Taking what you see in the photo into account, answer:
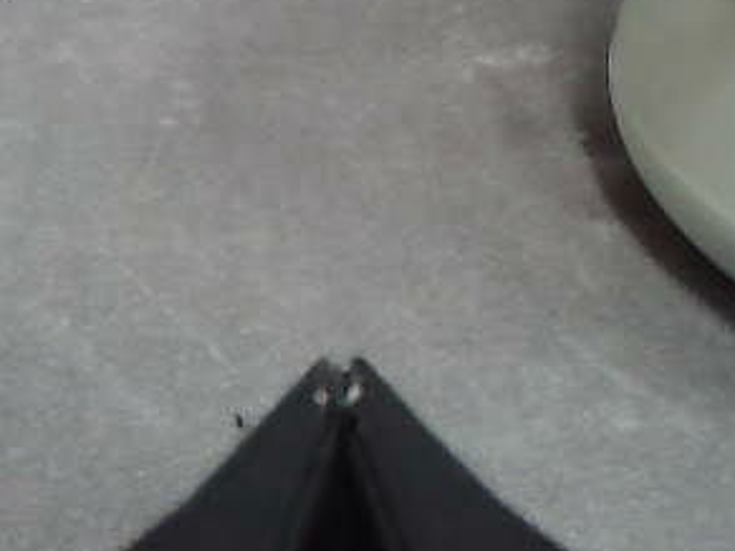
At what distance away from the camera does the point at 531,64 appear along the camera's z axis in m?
0.432

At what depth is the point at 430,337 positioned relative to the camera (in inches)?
12.21

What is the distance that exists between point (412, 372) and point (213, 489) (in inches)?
7.90

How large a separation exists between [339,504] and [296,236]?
8.92 inches

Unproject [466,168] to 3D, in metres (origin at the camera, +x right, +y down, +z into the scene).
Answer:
(0.032, -0.035, 0.375)

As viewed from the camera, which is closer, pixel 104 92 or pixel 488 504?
pixel 488 504

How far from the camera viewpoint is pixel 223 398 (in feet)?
0.944

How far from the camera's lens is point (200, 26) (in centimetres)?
43.6

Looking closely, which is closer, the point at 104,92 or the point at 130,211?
the point at 130,211

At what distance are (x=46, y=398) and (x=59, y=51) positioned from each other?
0.174m

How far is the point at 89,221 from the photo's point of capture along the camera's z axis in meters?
0.337

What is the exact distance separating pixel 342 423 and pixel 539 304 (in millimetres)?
216

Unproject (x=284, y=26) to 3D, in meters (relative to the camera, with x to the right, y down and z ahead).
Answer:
(-0.033, -0.098, 0.442)

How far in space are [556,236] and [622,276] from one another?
0.96 inches

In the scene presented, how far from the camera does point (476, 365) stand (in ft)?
0.997

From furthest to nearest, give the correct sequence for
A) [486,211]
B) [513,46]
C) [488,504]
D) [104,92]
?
[513,46] → [104,92] → [486,211] → [488,504]

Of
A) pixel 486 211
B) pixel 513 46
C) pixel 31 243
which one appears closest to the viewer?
pixel 31 243

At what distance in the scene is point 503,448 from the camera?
0.925 feet

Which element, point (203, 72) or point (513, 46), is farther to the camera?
point (513, 46)

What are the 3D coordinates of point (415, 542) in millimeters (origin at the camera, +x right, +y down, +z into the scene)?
(4, 20, 91)

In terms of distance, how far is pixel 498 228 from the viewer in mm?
350

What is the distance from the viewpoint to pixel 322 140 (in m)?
0.380

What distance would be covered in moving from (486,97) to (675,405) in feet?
0.502
